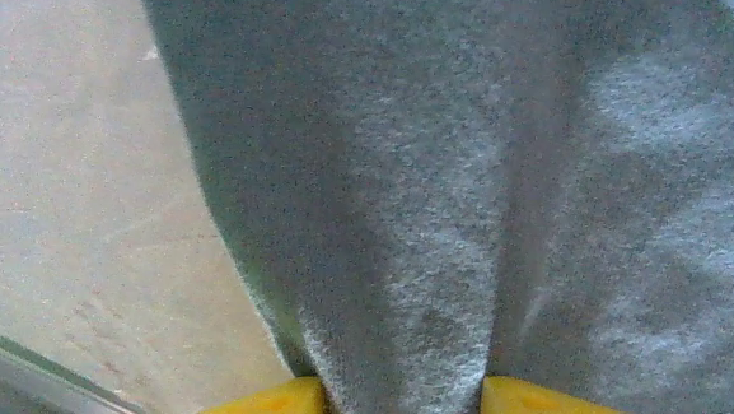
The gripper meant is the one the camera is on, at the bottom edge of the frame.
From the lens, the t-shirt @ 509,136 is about 0.071 m away.
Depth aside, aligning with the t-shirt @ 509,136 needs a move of 0.015 m right and 0.051 m up.
